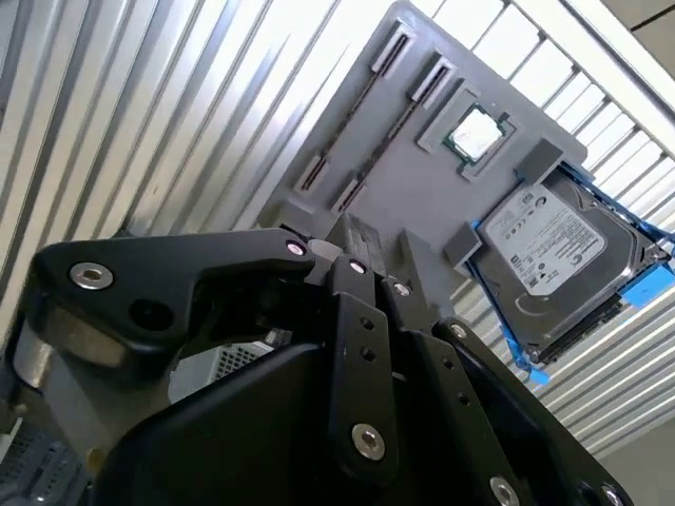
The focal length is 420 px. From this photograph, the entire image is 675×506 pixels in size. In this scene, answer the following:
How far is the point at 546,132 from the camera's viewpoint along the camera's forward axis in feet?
1.106

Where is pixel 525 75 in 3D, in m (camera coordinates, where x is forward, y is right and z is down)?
(0.322, 0.147, -0.137)

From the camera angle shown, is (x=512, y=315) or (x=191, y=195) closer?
(x=512, y=315)

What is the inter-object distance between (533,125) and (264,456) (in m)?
0.347

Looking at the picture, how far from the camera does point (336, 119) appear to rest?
0.334 m

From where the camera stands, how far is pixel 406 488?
67mm

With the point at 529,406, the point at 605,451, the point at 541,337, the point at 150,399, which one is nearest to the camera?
the point at 150,399

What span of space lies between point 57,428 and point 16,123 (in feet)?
1.224

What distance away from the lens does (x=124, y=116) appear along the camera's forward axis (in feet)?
1.104

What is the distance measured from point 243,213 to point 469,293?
243 millimetres

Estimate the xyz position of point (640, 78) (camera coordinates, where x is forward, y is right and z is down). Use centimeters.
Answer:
(32.5, 23.9, -13.7)

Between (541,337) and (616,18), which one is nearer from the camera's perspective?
(541,337)

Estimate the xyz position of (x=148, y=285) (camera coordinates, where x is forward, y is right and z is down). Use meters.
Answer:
(0.073, -0.033, 0.006)

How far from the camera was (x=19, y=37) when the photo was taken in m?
0.306

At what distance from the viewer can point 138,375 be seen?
0.213 feet

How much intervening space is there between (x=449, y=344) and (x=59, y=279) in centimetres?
8.2

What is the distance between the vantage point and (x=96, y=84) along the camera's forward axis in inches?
12.74

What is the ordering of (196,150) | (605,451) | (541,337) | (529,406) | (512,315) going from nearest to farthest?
1. (529,406)
2. (541,337)
3. (512,315)
4. (196,150)
5. (605,451)

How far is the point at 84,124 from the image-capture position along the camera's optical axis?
0.340 meters

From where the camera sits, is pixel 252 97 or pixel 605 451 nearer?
pixel 252 97

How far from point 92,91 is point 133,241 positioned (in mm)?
314

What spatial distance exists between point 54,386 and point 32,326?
1.0 centimetres

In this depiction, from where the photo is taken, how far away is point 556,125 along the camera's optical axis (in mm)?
335
